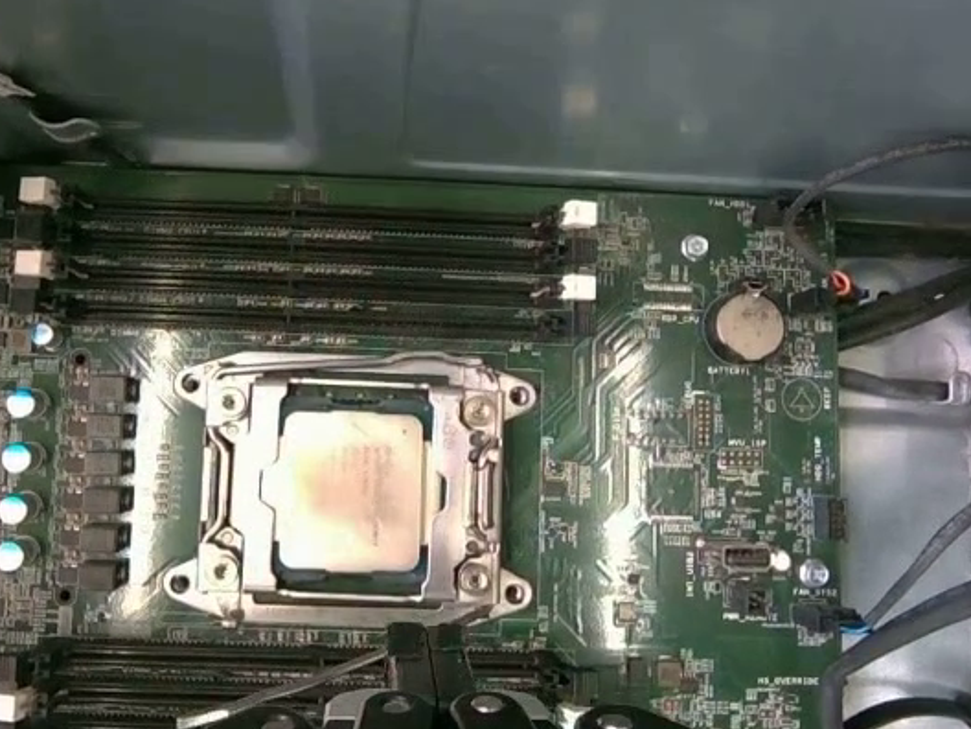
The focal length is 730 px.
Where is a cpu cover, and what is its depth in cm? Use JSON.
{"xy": [486, 479], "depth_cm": 20.3}
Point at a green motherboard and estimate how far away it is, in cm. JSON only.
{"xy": [679, 479], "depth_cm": 21.1}
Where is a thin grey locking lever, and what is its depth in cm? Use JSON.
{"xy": [304, 687], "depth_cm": 19.4}
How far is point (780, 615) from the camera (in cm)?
20.9
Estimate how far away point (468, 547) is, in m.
0.20
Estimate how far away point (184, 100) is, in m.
0.18
